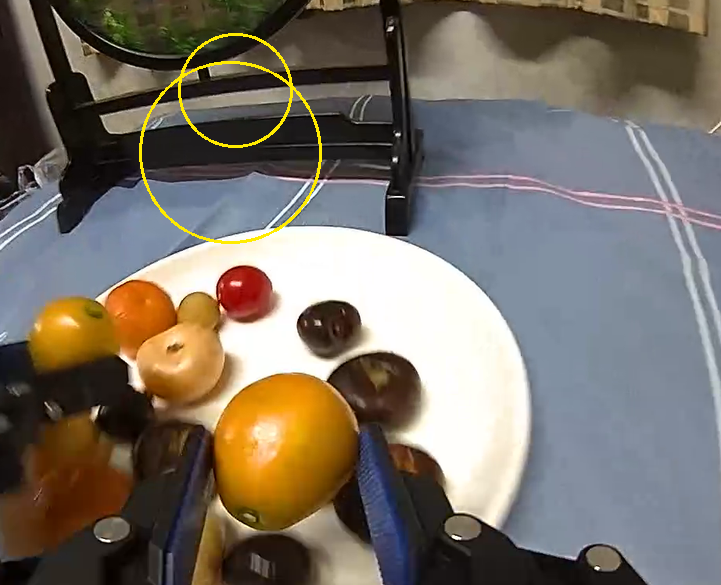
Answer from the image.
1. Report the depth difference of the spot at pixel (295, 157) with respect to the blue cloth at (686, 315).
How much farther the spot at pixel (295, 157) is than the blue cloth at (686, 315) from the camera: 0.18 m.
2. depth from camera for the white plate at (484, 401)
The distance between the lens and the white plate at (484, 401) is 0.20 m.
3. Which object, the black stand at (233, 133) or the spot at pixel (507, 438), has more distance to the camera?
Checking the black stand at (233, 133) against the spot at pixel (507, 438), the farther from the camera turns out to be the black stand at (233, 133).
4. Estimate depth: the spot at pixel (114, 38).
Measured from the camera, the spot at pixel (114, 38) is 0.36 m away.
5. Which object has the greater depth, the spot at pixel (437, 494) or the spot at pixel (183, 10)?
Depth comparison of the spot at pixel (437, 494) and the spot at pixel (183, 10): the farther is the spot at pixel (183, 10).
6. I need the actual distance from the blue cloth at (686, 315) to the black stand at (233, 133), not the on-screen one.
Between the blue cloth at (686, 315) and the black stand at (233, 133), the distance is 0.39 m.
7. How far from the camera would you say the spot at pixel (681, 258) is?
The distance between the lens and the spot at pixel (681, 258) is 0.27 m.
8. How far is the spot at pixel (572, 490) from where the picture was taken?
Relative to the camera, the spot at pixel (572, 490) sits at a depth of 0.18 m.
